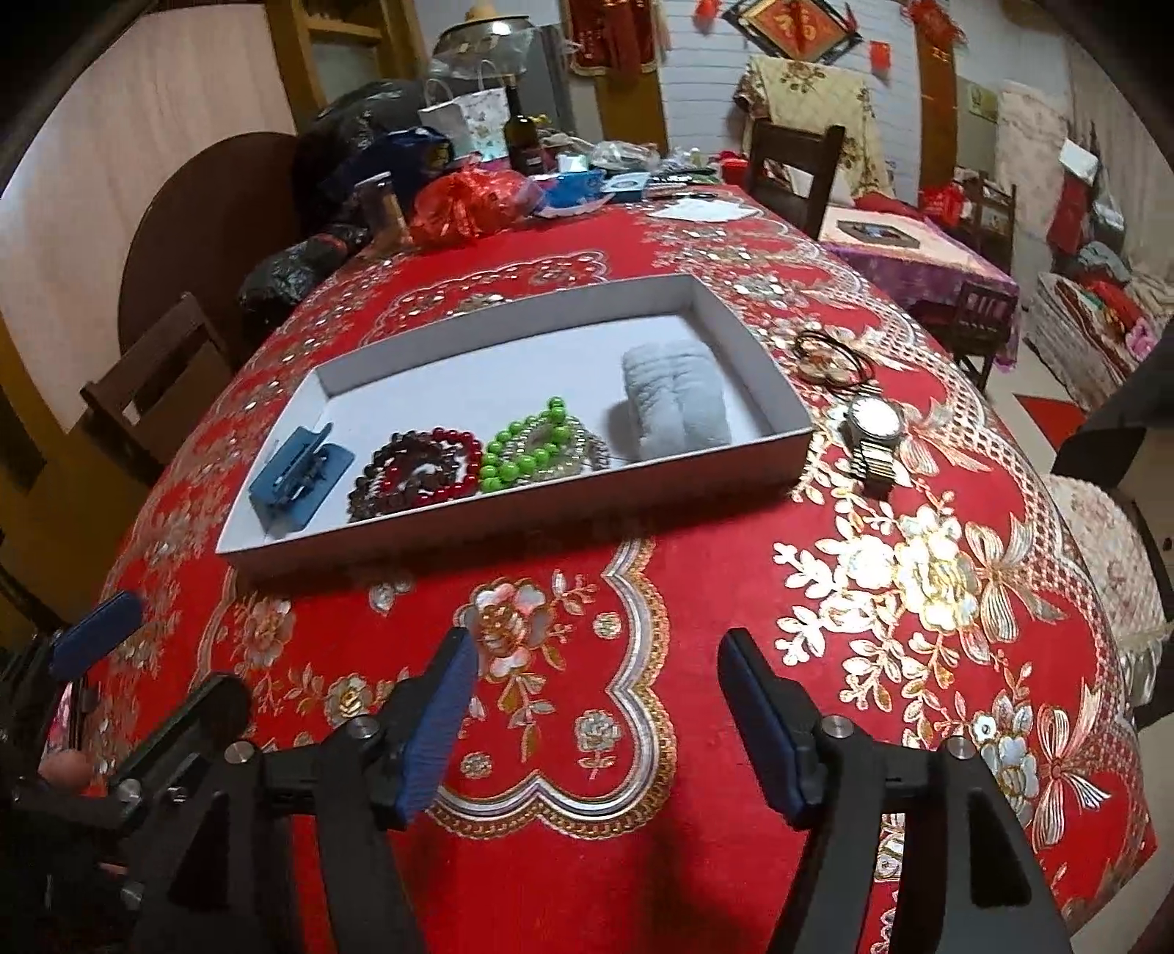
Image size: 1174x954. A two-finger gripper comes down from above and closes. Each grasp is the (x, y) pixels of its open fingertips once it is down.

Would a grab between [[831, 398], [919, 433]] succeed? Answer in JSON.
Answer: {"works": true}

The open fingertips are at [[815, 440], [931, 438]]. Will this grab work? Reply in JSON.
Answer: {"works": true}

